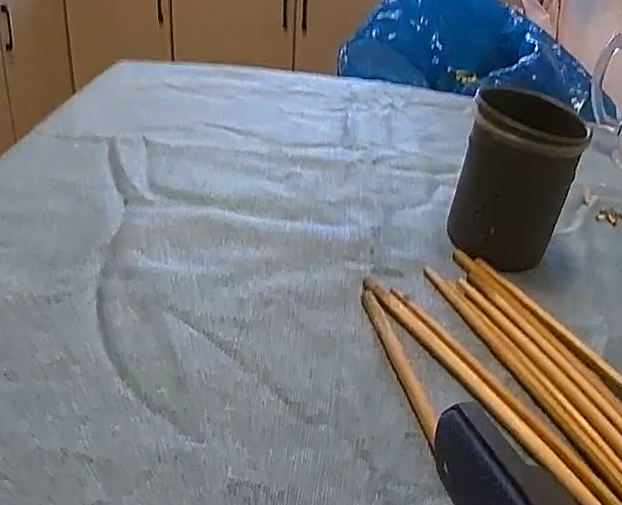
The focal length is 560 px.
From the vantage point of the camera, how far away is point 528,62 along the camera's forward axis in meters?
0.694

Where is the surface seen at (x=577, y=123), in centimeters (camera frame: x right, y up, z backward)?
(18.4, 8.4, -34.2)

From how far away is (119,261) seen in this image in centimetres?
32.5

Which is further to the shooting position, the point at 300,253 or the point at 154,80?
the point at 154,80

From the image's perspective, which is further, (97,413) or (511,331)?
(511,331)

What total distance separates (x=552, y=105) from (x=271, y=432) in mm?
288

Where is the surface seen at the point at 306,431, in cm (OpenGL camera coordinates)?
(0.0, -8.1, -24.4)

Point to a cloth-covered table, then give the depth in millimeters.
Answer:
[168, 294], 305 millimeters

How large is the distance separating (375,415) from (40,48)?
156.5 centimetres

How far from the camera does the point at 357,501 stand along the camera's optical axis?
0.216 metres

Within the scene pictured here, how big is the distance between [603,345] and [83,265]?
32.5 centimetres

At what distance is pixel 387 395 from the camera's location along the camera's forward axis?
0.875ft

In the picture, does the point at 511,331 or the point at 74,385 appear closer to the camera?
the point at 74,385

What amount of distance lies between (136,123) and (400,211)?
25.9 cm

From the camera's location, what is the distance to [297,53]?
1.551 metres

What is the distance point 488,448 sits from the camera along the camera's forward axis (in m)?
0.098

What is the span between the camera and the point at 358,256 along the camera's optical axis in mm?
357

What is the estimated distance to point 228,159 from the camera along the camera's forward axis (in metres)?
0.450
